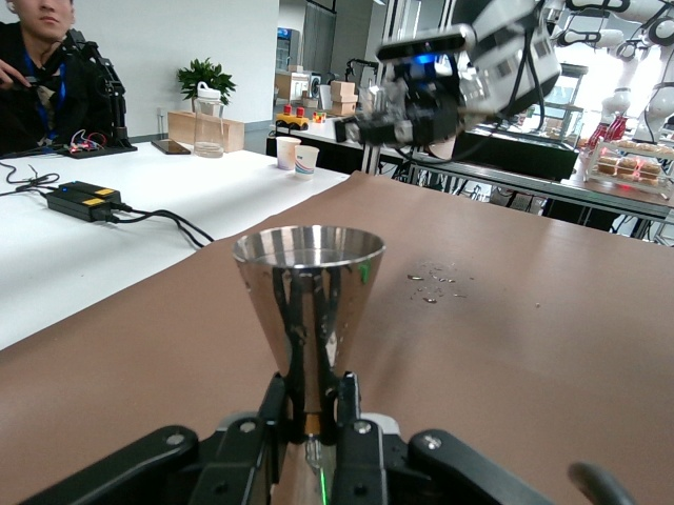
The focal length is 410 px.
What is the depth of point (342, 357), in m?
0.132
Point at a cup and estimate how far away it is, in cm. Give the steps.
Location: (286, 144)
Edges: (288, 137), (288, 169)
Size in pixels = 169 - 137 = 32 px
Real size ≈ 9.5 cm
Depth = focal length * real size / size in pixels = 410 * 9.5 / 32 = 121.7 cm
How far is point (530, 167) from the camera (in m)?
1.668
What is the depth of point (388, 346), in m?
0.491
